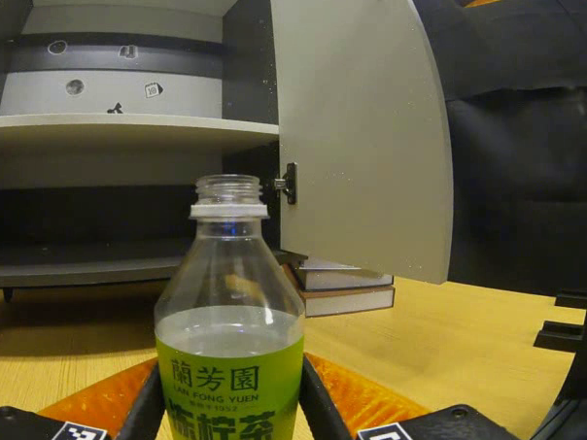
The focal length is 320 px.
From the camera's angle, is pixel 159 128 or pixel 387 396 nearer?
pixel 387 396

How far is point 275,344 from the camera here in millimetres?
101

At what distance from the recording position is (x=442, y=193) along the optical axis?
0.242 m

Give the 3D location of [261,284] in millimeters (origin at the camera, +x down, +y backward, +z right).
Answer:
(27, -110, -11)

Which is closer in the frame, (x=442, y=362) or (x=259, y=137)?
(x=442, y=362)

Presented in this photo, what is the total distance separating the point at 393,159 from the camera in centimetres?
28.2

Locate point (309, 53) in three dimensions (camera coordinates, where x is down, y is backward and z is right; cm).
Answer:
(-25.0, -36.1, 3.2)

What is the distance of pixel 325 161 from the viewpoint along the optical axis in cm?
35.9

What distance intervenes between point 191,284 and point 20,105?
614 mm

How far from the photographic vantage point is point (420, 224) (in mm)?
262

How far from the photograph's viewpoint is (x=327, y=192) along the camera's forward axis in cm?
35.9

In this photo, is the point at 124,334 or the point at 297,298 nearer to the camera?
the point at 297,298

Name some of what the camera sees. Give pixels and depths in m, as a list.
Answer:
- grey cabinet (111,130): 0.311 m
- table (23,363): 0.229 m

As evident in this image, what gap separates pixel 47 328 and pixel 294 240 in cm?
40.0

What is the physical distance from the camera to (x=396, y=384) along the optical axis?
293 mm

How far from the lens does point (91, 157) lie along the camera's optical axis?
46.7 centimetres

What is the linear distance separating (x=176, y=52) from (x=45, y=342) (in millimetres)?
689

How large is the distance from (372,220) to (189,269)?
0.758 ft
